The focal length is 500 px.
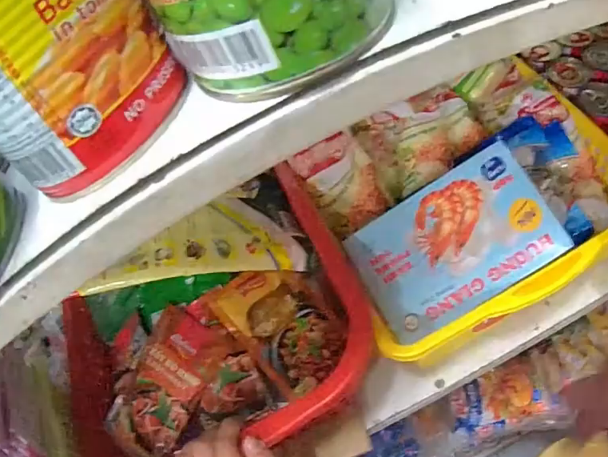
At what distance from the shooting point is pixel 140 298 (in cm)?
49.6

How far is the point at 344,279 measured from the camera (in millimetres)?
415

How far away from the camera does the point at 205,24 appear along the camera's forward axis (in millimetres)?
131

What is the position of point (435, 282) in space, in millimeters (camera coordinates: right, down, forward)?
(110, 45, 404)

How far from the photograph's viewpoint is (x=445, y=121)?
48.9cm

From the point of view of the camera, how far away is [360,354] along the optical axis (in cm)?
38.9

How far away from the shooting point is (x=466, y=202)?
0.405 meters

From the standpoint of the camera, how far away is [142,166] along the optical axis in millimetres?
152

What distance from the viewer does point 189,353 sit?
1.431ft

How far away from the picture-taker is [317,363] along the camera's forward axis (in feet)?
1.436

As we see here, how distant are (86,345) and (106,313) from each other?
4.2 cm

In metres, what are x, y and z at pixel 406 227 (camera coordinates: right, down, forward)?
(0.088, -0.001, 0.422)

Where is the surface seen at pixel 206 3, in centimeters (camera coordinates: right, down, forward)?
(-2.9, -6.2, 12.6)
